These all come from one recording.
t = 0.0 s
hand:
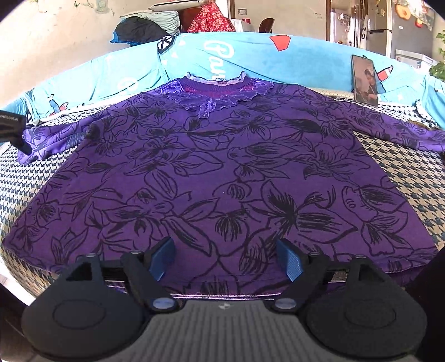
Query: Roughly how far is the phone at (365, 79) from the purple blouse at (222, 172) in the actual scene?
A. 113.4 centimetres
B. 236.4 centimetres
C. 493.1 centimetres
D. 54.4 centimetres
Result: D. 54.4 centimetres
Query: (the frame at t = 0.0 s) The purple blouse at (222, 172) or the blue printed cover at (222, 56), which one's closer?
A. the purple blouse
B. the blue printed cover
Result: A. the purple blouse
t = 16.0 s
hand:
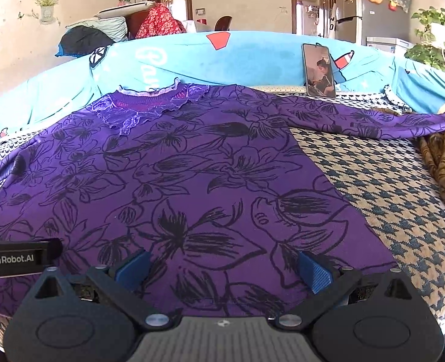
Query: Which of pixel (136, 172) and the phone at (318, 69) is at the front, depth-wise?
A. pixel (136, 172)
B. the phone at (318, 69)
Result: A. pixel (136, 172)
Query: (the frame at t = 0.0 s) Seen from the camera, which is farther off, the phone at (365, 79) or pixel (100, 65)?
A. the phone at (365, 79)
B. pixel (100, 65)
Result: B. pixel (100, 65)
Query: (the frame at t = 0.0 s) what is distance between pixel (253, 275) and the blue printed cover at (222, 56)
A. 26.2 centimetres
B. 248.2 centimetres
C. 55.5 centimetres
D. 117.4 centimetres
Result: C. 55.5 centimetres
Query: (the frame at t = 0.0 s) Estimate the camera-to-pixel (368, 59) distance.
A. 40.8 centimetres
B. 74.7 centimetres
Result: A. 40.8 centimetres
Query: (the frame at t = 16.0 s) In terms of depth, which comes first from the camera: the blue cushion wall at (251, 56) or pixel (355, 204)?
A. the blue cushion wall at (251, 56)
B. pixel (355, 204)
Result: B. pixel (355, 204)
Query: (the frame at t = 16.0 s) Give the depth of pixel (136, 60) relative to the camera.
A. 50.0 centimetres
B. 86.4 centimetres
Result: A. 50.0 centimetres
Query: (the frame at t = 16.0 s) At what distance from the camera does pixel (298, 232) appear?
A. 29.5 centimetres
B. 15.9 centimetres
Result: B. 15.9 centimetres
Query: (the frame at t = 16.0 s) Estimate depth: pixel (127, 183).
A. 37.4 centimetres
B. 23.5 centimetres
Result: B. 23.5 centimetres
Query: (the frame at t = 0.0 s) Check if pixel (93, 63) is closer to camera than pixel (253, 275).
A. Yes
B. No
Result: B. No
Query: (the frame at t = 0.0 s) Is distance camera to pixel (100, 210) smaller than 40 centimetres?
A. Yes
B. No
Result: A. Yes
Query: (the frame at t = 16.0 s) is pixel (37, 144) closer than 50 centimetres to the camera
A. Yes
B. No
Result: A. Yes
